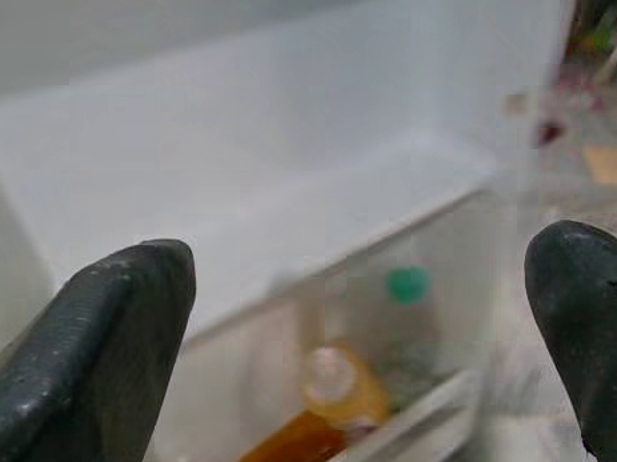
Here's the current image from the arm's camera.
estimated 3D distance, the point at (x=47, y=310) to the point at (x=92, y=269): 1.0 cm.
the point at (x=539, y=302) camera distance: 10.0 cm.
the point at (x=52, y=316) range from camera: 7.0 cm.
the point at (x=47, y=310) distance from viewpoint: 7.4 cm.
